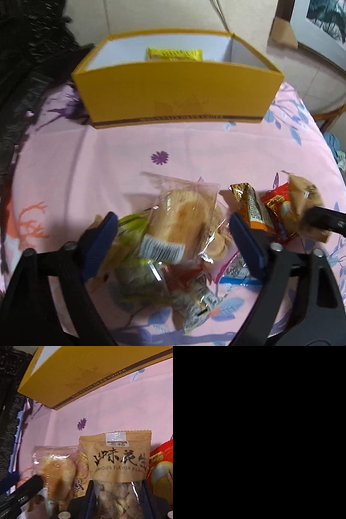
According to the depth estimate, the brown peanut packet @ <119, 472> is 10.9 cm from the camera.
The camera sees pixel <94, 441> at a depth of 13.6 cm.
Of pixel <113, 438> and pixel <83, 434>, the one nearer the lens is pixel <113, 438>.
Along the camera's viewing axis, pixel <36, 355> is 41.7 cm out.
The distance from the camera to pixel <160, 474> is 14.8 cm.
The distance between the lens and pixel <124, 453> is 11.7 cm.
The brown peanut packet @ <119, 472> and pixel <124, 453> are 1.5 cm apart.
